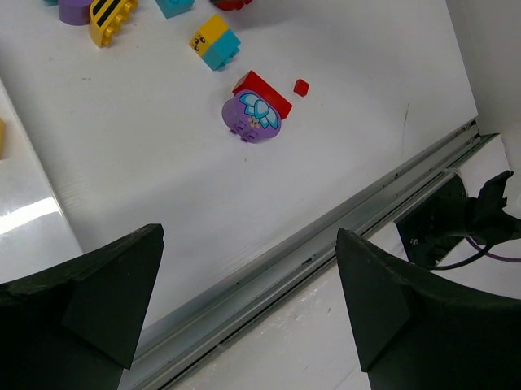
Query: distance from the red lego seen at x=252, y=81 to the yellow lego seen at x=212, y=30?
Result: Straight line: 2.5 in.
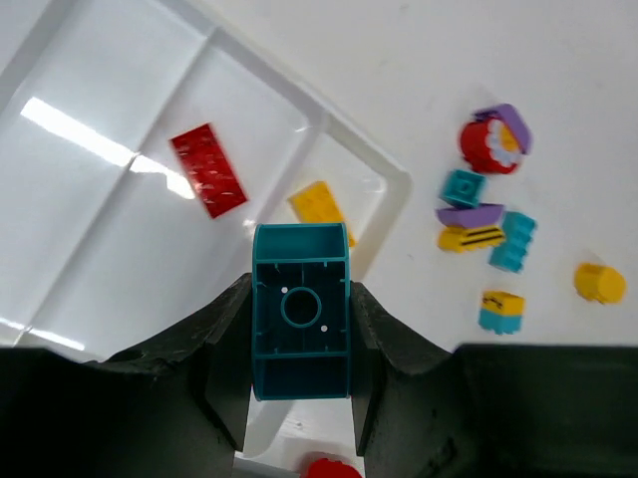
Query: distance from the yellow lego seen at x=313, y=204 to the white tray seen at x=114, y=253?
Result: Straight line: 6.1 in.
